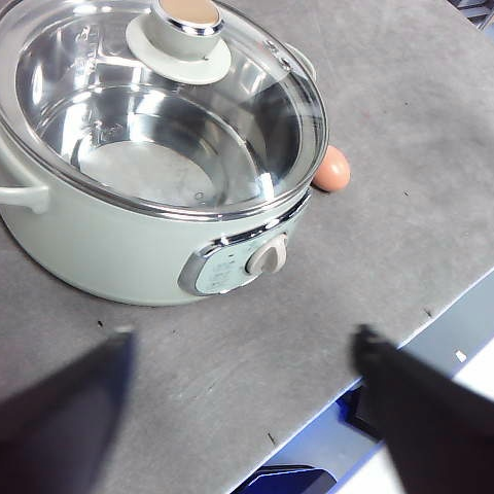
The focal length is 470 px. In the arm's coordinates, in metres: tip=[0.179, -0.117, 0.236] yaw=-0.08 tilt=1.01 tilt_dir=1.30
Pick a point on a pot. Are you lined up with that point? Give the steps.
Pot: at (153, 131)
Spot straight below the gripper: (146, 483)
Gap right in the picture ≈ -0.032 m
Gap up in the picture ≈ 0.304 m
Picture right, in the arm's axes = (cos(yaw), sin(yaw)) = (cos(-0.08), sin(-0.08)) = (0.997, -0.080)
Picture up, in the arm's axes = (-sin(yaw), cos(yaw)) = (0.080, 0.997)
Move = gap right * picture right + gap up * picture up = -0.032 * (0.997, -0.080) + 0.304 * (0.080, 0.997) = (-0.008, 0.306) m
New position = tip + move = (0.179, -0.117) + (-0.008, 0.306) = (0.171, 0.189) m
Distance to move = sqrt((-0.008)^2 + 0.306^2) = 0.306 m
Lined up (within 0.02 m)? 0.306 >= 0.02, so no
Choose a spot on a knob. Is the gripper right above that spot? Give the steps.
Knob: at (269, 259)
Spot straight below the gripper: (146, 483)
Gap right in the picture ≈ 0.062 m
Gap up in the picture ≈ 0.134 m
Picture right, in the arm's axes = (cos(yaw), sin(yaw)) = (cos(-0.08), sin(-0.08)) = (0.997, -0.080)
Picture up, in the arm's axes = (-sin(yaw), cos(yaw)) = (0.080, 0.997)
Move = gap right * picture right + gap up * picture up = 0.062 * (0.997, -0.080) + 0.134 * (0.080, 0.997) = (0.073, 0.129) m
New position = tip + move = (0.179, -0.117) + (0.073, 0.129) = (0.252, 0.012) m
Distance to move = sqrt(0.073^2 + 0.129^2) = 0.148 m
Lined up (within 0.02 m)? 0.148 >= 0.02, so no
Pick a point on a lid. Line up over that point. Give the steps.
Lid: at (166, 107)
Spot straight below the gripper: (146, 483)
Gap right in the picture ≈ -0.025 m (as if seen from straight overhead; perspective puts the point's pixel right of the landing spot)
Gap up in the picture ≈ 0.311 m
Picture right, in the arm's axes = (cos(yaw), sin(yaw)) = (cos(-0.08), sin(-0.08)) = (0.997, -0.080)
Picture up, in the arm's axes = (-sin(yaw), cos(yaw)) = (0.080, 0.997)
Move = gap right * picture right + gap up * picture up = -0.025 * (0.997, -0.080) + 0.311 * (0.080, 0.997) = (0.000, 0.312) m
New position = tip + move = (0.179, -0.117) + (0.000, 0.312) = (0.179, 0.195) m
Distance to move = sqrt(0.000^2 + 0.312^2) = 0.312 m
Lined up to begin with (within 0.02 m)? 0.312 >= 0.02, so no
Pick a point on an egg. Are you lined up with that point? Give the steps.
Egg: at (332, 175)
Spot straight below the gripper: (146, 483)
Gap right in the picture ≈ 0.164 m
Gap up in the picture ≈ 0.308 m
Picture right, in the arm's axes = (cos(yaw), sin(yaw)) = (cos(-0.08), sin(-0.08)) = (0.997, -0.080)
Picture up, in the arm's axes = (-sin(yaw), cos(yaw)) = (0.080, 0.997)
Move = gap right * picture right + gap up * picture up = 0.164 * (0.997, -0.080) + 0.308 * (0.080, 0.997) = (0.188, 0.294) m
New position = tip + move = (0.179, -0.117) + (0.188, 0.294) = (0.367, 0.177) m
Distance to move = sqrt(0.188^2 + 0.294^2) = 0.349 m
Lined up (within 0.02 m)? 0.349 >= 0.02, so no
